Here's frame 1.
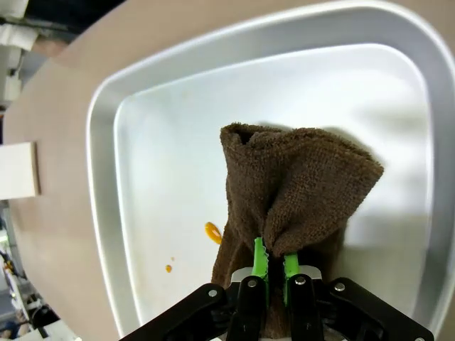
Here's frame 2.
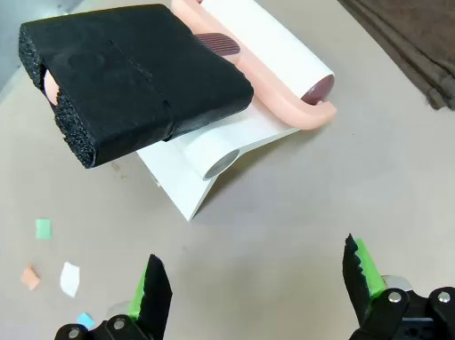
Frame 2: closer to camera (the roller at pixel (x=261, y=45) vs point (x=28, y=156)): the roller at pixel (x=261, y=45)
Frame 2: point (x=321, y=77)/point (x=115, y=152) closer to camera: point (x=115, y=152)
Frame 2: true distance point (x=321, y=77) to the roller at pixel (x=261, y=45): 41 mm
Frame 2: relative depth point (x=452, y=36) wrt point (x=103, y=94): 110 mm
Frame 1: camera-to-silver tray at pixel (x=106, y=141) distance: 241 mm
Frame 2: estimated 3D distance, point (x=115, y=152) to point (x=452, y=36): 283 mm
